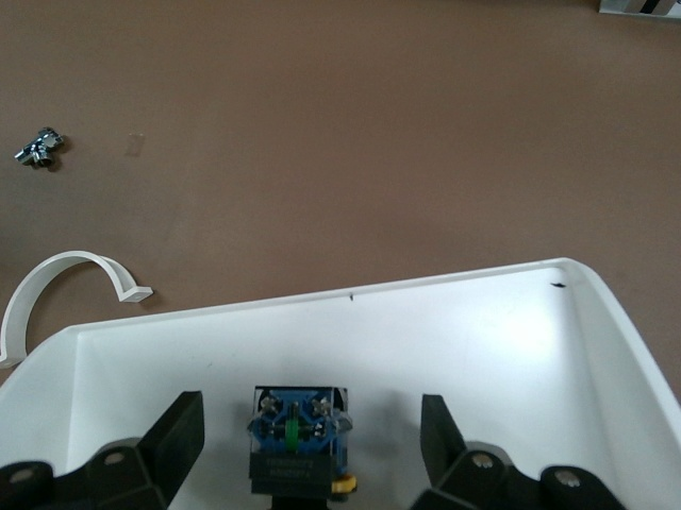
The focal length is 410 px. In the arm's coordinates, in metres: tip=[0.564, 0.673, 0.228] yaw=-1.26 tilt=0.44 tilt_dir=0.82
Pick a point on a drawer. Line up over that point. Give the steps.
Drawer: at (596, 319)
Where the gripper would land: (316, 406)
Offset right in the picture ≈ 0.112 m
Offset up in the picture ≈ 0.031 m
Picture right, in the arm's axes = (cos(yaw), sin(yaw)) = (cos(-1.26), sin(-1.26)) = (0.306, -0.952)
Picture up, in the arm's axes = (-sin(yaw), cos(yaw)) = (0.952, 0.306)
Move = offset right × picture right + offset up × picture up = 0.112 × (0.306, -0.952) + 0.031 × (0.952, 0.306) = (0.064, -0.097) m
New position = tip + move = (0.564, 0.673) + (0.064, -0.097) = (0.628, 0.576) m
Distance to move = √(0.064² + (-0.097)²) = 0.116 m
Lined up already (within 0.02 m)? 0.116 ≥ 0.02, so no
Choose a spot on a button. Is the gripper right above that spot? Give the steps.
Button: at (299, 440)
Where the gripper would land: (316, 406)
Offset right in the picture ≈ -0.005 m
Offset up in the picture ≈ -0.012 m
Picture right, in the arm's axes = (cos(yaw), sin(yaw)) = (cos(-1.26), sin(-1.26)) = (0.306, -0.952)
Picture up, in the arm's axes = (-sin(yaw), cos(yaw)) = (0.952, 0.306)
Move = offset right × picture right + offset up × picture up = -0.005 × (0.306, -0.952) + (-0.012) × (0.952, 0.306) = (-0.013, 0.001) m
New position = tip + move = (0.564, 0.673) + (-0.013, 0.001) = (0.551, 0.674) m
Distance to move = √((-0.013)² + 0.001²) = 0.013 m
Lined up (within 0.02 m)? 0.013 < 0.02, so yes
